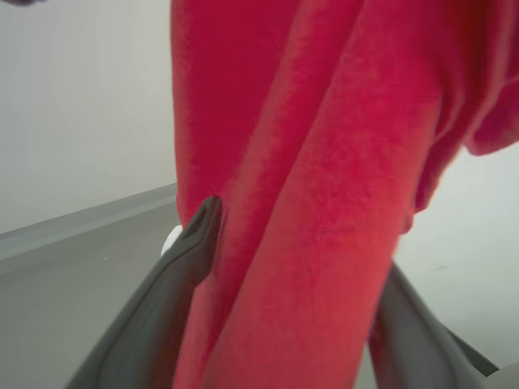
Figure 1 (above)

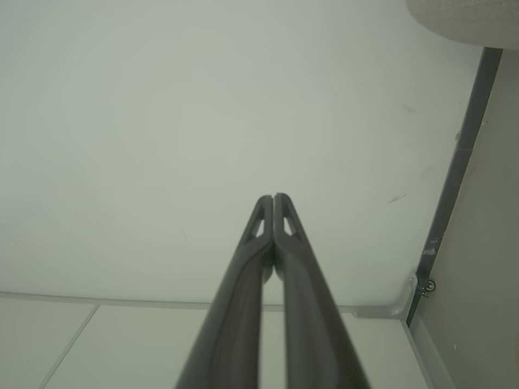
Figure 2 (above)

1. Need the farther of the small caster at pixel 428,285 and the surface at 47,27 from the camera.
the small caster at pixel 428,285
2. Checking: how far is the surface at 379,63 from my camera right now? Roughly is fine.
approx. 64 cm
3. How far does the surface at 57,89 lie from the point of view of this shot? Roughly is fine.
approx. 69 cm
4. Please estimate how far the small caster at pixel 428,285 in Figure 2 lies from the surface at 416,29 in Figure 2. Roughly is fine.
approx. 79 cm
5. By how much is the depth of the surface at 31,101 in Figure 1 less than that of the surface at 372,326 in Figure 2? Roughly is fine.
42 cm
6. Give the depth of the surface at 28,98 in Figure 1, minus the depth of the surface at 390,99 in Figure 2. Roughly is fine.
-12 cm
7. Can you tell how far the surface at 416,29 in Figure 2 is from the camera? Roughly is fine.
approx. 60 cm
